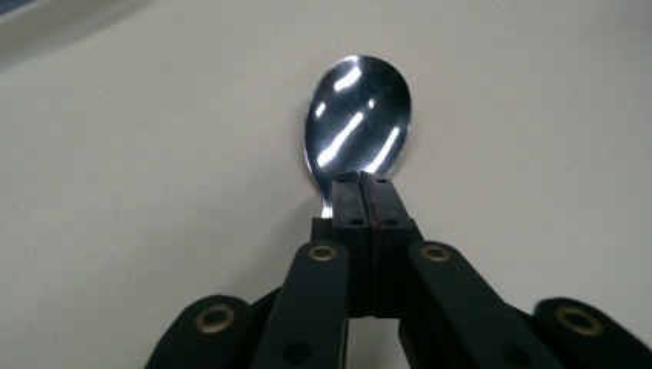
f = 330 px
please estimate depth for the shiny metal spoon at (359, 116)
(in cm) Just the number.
10.4
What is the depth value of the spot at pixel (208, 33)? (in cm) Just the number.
14.4
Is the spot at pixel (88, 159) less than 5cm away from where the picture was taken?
no
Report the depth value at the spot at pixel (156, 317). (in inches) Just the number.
3.9
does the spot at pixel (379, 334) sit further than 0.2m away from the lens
no
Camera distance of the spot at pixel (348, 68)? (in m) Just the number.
0.106
